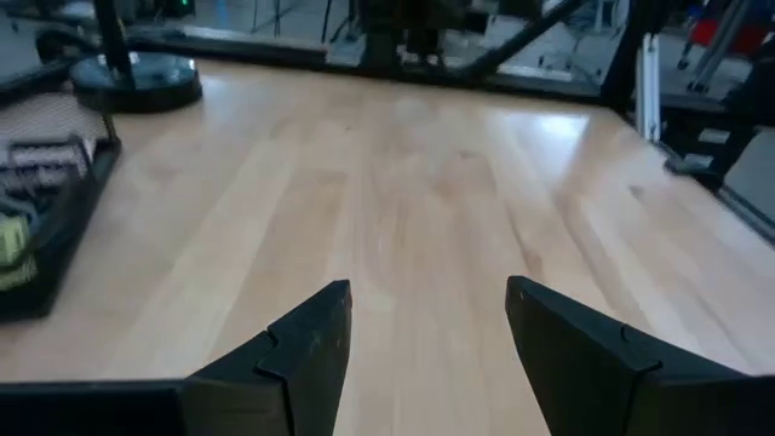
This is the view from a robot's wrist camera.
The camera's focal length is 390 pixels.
How far apart sideways are the gripper tips and the organizer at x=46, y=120, and in what direction in centimeters? Reply in plain English. Answer: I'd say 33.9 centimeters left.
Estimate the distance from the camera to the organizer. Measure in centimeters. Reply in plain English. Answer: It's roughly 36.9 centimeters from the lens.
